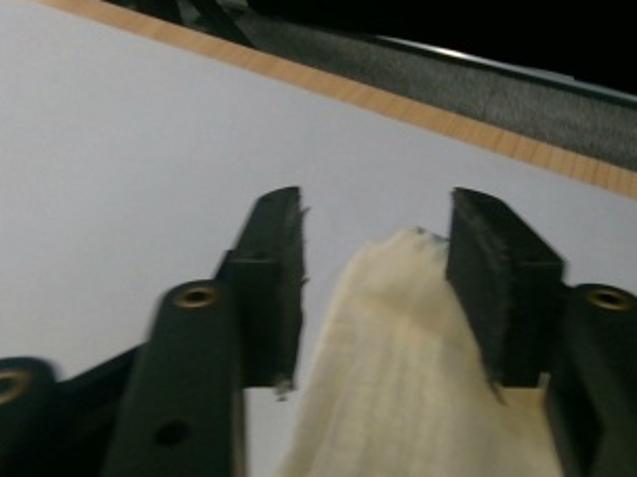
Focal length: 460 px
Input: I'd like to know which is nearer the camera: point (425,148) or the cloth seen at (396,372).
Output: The cloth seen at (396,372).
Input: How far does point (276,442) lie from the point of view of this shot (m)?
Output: 0.136 m.
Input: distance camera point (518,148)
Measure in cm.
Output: 20.9 cm.
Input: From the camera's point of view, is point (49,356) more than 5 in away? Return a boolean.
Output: True
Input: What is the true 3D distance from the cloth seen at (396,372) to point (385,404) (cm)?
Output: 1.1 cm.
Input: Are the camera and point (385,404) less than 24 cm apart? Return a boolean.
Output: True
